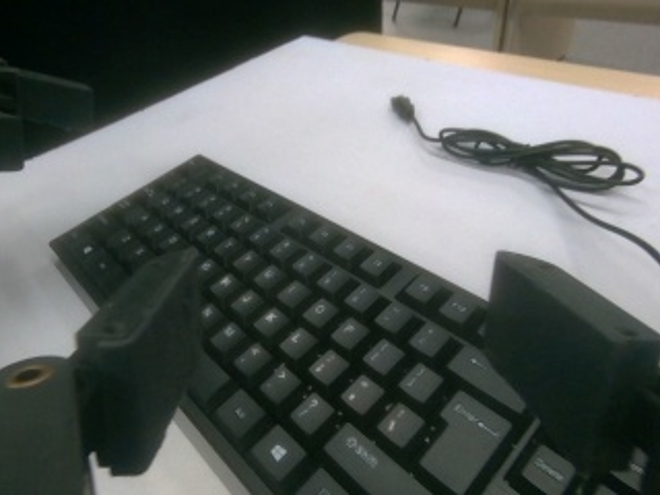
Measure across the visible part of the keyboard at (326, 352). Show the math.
Physical size ≈ 12.6 cm
Edges: (214, 446), (427, 270)
Size in the image = √((427 - 214)² + (446 - 270)²) = 276 px
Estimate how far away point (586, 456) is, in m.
0.068
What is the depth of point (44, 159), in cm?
43.1
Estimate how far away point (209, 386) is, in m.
0.193
